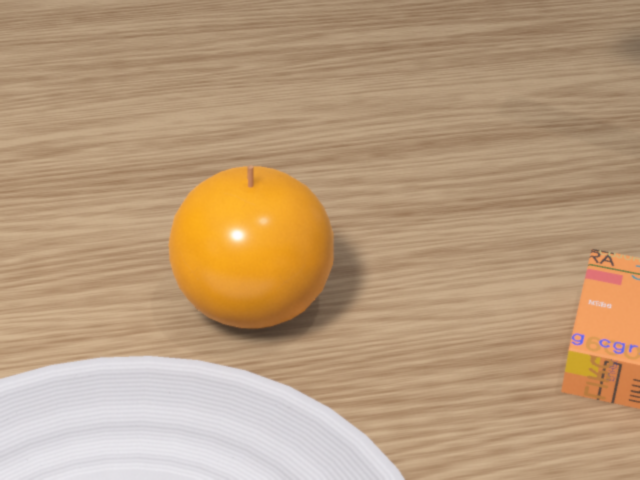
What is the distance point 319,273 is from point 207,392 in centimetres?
7.4

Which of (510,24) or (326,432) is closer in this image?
(326,432)

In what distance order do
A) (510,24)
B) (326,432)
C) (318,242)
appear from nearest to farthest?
(326,432) → (318,242) → (510,24)

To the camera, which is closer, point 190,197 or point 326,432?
point 326,432

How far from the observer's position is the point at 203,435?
559 mm

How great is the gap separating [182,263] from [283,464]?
0.341 feet

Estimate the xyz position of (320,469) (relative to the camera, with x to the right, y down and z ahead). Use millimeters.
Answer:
(0, 91, 542)

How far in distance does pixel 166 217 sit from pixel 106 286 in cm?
5.9

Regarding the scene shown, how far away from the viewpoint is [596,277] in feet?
2.025

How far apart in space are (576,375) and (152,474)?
186mm

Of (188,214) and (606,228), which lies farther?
(606,228)

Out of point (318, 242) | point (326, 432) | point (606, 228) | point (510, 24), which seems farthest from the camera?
point (510, 24)

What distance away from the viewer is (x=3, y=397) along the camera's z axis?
0.565 m

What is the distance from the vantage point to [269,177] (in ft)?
1.979

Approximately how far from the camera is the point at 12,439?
554mm

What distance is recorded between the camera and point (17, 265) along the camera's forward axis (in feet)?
2.159

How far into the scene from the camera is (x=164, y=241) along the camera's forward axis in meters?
0.675

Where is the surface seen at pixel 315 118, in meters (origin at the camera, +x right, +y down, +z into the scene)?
(-0.003, -0.068, 0.763)

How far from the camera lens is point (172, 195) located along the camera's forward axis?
704 mm

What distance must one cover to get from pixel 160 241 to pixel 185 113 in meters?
0.115

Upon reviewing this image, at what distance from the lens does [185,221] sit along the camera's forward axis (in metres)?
0.596

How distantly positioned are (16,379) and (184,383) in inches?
2.77

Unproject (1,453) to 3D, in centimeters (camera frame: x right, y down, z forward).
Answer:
(-12.8, 8.6, 54.9)
